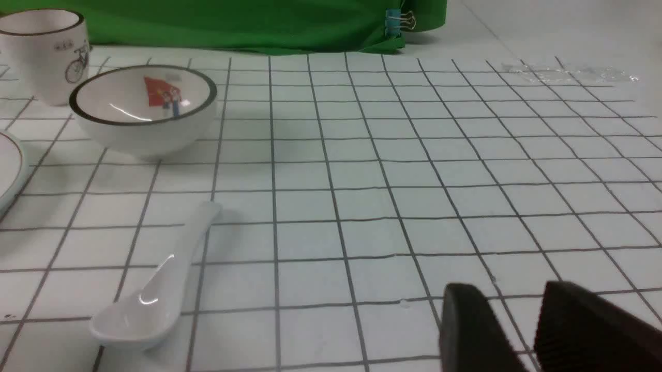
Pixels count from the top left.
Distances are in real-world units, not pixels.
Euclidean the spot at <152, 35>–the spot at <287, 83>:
0.200 metres
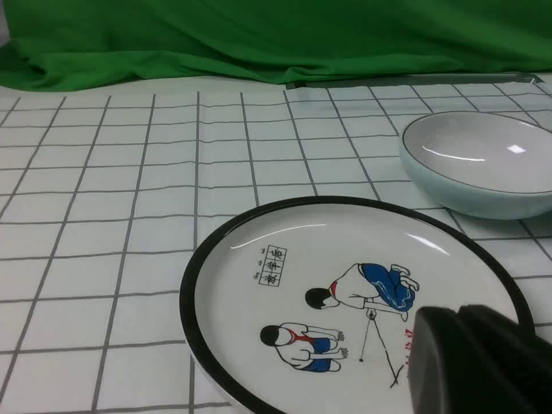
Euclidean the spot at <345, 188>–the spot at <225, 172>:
0.101 metres
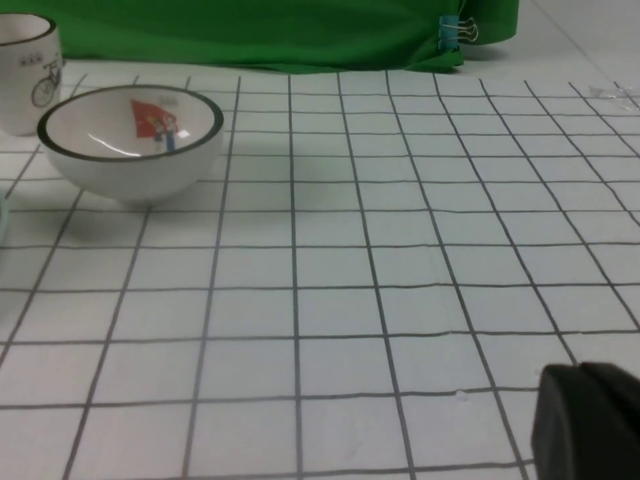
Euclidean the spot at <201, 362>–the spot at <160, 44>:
0.424 metres
